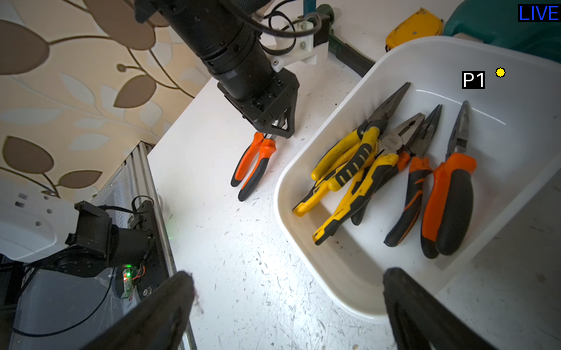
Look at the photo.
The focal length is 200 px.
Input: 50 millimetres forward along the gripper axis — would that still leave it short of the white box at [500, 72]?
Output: Yes.
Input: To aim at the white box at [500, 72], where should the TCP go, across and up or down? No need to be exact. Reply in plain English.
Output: Roughly 188 millimetres right and 84 millimetres up.
